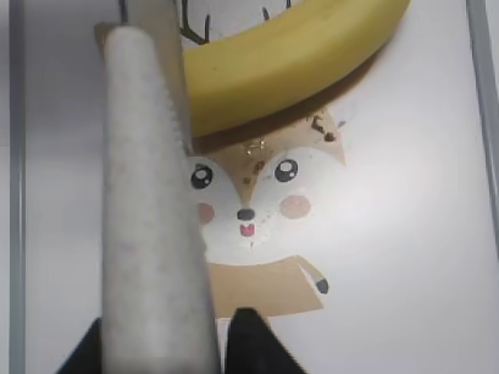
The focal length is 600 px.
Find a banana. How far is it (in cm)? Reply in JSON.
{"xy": [250, 75], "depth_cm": 25.0}
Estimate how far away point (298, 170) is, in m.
0.27
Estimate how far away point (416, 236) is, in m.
0.26
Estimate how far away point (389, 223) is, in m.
0.26
